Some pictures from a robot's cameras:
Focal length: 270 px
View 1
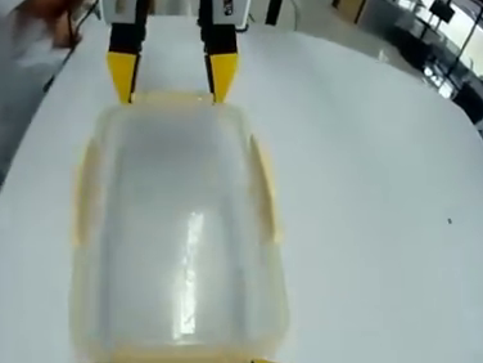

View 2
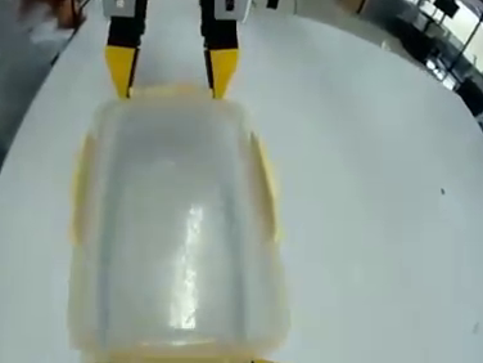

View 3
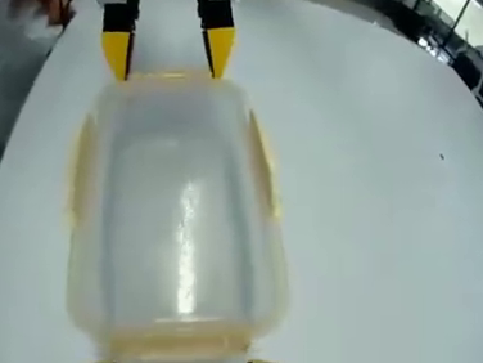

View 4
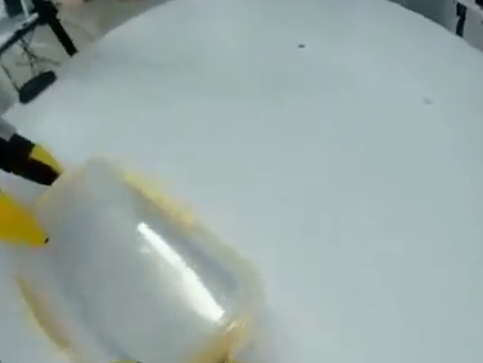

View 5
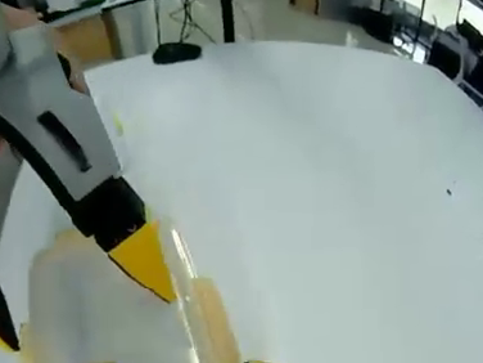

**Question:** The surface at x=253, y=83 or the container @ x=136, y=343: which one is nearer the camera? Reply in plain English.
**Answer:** It's the container @ x=136, y=343.

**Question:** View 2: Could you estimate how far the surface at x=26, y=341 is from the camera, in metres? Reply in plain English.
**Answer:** 0.132 metres from the camera.

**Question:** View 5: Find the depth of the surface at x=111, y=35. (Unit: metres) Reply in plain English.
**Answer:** About 1.552 metres.

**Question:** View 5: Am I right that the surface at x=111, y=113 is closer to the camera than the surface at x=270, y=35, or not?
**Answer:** Yes

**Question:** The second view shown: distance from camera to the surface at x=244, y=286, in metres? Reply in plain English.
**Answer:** I'd estimate 0.178 metres.

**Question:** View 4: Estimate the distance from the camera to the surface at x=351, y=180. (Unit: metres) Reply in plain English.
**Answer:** Depth: 0.253 metres.

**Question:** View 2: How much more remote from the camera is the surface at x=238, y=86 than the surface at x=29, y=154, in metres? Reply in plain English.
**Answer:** Roughly 0.120 metres farther from the camera.

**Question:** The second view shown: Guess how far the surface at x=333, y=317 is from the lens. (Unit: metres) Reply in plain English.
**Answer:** Maybe 0.207 metres.

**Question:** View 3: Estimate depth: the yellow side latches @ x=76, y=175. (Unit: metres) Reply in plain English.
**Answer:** Roughly 0.213 metres from the viewpoint.

